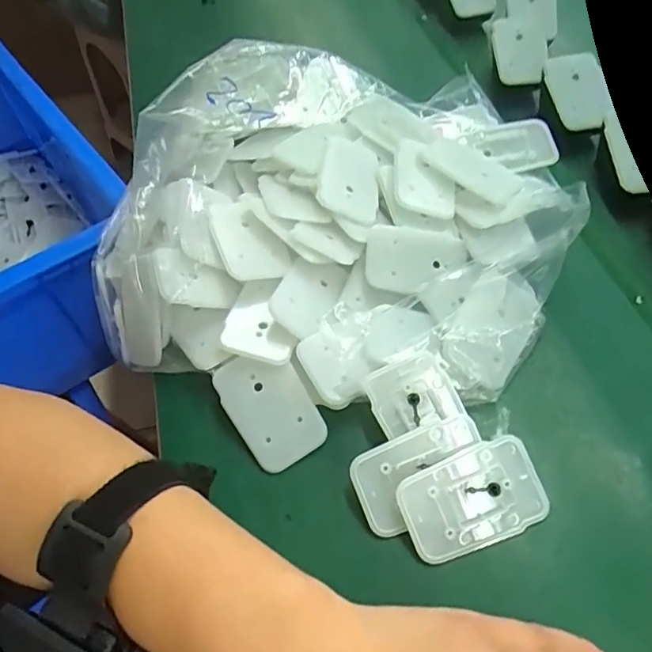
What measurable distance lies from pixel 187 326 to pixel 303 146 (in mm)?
157

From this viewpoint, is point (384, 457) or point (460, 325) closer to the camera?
point (384, 457)

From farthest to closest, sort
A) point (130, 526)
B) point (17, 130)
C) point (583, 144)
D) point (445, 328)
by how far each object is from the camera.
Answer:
1. point (17, 130)
2. point (583, 144)
3. point (445, 328)
4. point (130, 526)

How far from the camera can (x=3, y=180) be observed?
1.936 ft

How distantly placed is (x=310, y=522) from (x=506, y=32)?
0.410 metres

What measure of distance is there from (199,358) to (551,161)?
0.266 meters

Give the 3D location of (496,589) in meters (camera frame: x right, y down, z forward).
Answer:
(0.080, 0.124, 0.258)

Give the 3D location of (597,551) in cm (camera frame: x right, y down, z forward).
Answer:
(12.8, 10.7, 25.9)

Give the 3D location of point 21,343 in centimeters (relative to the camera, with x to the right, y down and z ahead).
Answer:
(-23.6, 1.3, 42.4)

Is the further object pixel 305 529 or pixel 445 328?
pixel 445 328

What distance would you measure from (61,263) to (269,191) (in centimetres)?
15.4

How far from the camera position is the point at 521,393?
30.6 cm

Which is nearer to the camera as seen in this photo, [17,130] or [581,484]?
[581,484]

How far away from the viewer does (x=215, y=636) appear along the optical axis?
0.196 metres

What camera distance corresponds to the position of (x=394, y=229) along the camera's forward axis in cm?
34.0

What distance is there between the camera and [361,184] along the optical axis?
355 millimetres

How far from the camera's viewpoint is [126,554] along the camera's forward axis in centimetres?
21.5

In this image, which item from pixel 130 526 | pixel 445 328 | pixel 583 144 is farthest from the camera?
pixel 583 144

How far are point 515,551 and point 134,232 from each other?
28.7 cm

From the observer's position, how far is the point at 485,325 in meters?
0.311

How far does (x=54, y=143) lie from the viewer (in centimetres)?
55.9

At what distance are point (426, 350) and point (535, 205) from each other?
0.383 ft

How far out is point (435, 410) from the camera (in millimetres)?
291
